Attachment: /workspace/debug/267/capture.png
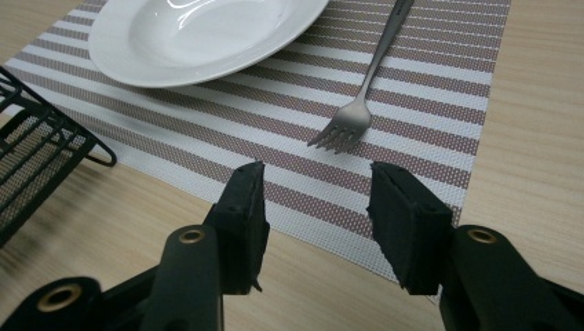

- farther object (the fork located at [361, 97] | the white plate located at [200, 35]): the white plate
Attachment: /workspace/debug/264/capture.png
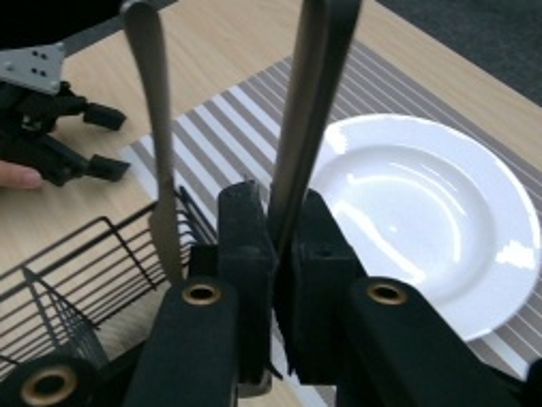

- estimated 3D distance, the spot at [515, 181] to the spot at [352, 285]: 38 cm
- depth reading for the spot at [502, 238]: 38 cm
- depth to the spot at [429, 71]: 52 cm
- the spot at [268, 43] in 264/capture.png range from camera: 55 cm
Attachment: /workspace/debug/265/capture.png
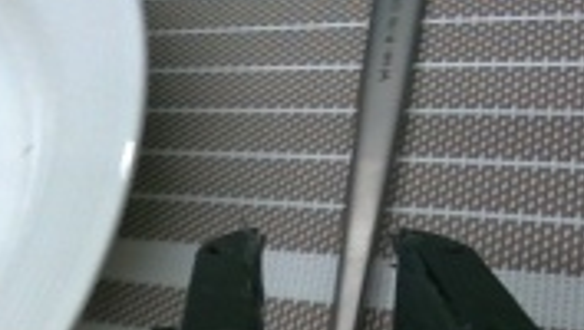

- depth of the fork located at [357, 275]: 16 cm
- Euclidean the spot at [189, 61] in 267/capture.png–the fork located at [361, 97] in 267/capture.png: 15 cm
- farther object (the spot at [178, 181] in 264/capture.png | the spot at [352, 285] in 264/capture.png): the spot at [178, 181] in 264/capture.png
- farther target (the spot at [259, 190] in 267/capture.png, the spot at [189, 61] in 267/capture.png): the spot at [189, 61] in 267/capture.png
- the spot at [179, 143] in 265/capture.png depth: 19 cm
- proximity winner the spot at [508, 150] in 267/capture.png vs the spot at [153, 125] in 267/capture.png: the spot at [508, 150] in 267/capture.png
